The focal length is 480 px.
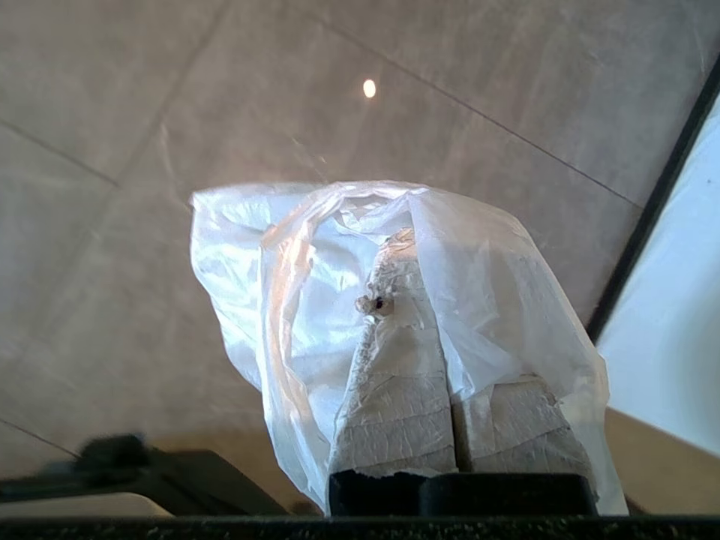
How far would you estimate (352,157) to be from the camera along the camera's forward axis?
0.837 m

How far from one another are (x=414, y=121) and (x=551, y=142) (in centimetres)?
25.4

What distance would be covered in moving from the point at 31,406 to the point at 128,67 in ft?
1.860

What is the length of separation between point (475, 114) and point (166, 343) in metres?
0.656

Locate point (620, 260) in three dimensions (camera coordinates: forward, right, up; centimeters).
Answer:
(85.8, 47.6, 1.7)

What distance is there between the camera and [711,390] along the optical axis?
0.523 m

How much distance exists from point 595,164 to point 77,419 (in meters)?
0.981

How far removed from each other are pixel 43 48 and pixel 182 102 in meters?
0.234

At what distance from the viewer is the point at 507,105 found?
85.7 centimetres

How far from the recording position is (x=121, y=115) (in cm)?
81.9

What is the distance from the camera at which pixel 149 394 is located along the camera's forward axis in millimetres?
799

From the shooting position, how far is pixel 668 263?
73.5 centimetres

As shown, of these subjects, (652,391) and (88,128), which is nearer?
(652,391)

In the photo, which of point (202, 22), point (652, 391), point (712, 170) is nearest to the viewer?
point (652, 391)

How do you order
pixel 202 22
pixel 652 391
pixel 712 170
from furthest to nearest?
pixel 202 22 > pixel 712 170 > pixel 652 391

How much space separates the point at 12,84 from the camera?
2.661ft

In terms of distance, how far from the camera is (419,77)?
850mm

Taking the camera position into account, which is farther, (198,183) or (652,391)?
(198,183)

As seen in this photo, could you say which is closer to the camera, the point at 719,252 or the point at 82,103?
the point at 719,252

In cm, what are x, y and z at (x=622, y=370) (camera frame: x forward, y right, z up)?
(70.6, 39.5, -15.1)

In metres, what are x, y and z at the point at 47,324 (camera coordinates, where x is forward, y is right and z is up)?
(0.796, -0.495, -0.086)

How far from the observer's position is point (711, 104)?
2.787ft

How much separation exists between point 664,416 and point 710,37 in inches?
30.19
